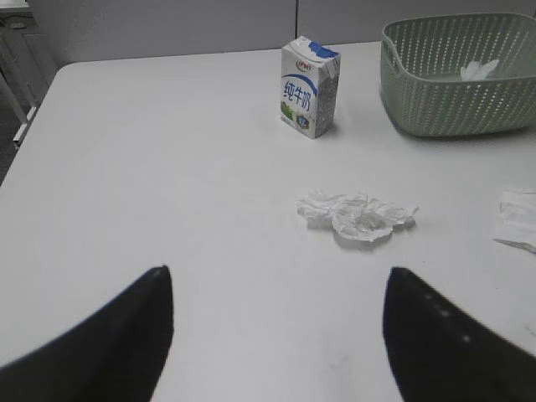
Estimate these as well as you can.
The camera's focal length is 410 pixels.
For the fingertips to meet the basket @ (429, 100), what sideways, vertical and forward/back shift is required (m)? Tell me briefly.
That's 0.176 meters right, 0.001 meters up and 0.375 meters forward.

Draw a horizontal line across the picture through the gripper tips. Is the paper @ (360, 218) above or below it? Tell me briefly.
The paper @ (360, 218) appears above the gripper tips in the picture.

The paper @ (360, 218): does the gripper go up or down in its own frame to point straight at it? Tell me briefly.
It's down in the gripper's frame.

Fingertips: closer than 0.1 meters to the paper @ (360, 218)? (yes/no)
No

